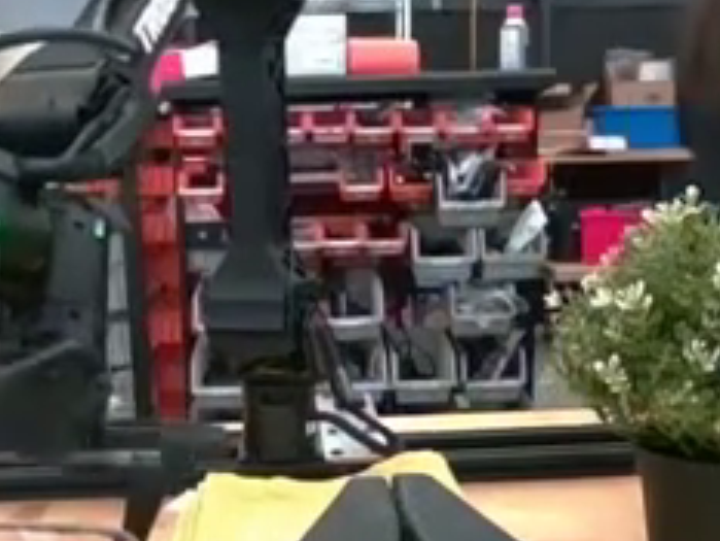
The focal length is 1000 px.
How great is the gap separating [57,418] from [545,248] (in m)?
1.852

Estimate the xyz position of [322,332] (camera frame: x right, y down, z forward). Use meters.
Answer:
(-0.030, 0.048, 0.764)

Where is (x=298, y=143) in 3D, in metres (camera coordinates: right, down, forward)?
(-0.144, -0.283, 2.292)

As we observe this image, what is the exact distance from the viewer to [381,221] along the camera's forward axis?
2.298 metres

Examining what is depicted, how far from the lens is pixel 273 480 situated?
668 mm

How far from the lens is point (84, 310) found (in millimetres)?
481

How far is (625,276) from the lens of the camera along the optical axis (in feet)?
1.825

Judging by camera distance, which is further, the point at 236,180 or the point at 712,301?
the point at 236,180

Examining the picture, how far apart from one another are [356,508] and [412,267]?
2173mm

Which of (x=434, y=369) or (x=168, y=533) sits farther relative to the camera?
(x=434, y=369)

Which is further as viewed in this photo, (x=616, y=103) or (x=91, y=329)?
(x=616, y=103)

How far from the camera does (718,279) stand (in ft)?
1.724

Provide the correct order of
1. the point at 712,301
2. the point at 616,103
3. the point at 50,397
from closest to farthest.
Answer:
1. the point at 50,397
2. the point at 712,301
3. the point at 616,103

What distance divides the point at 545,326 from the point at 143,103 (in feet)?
6.103

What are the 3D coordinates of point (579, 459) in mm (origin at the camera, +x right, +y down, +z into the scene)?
(163, 142, 755)

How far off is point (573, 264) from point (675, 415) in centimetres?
188.1

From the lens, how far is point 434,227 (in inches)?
88.78

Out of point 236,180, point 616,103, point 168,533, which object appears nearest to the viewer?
point 168,533

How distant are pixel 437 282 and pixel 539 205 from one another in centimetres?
27.6

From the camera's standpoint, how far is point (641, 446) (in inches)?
22.86

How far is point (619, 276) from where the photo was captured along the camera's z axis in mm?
561

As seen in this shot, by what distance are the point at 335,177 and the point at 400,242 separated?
8.26 inches

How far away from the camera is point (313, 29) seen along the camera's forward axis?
2.249 m
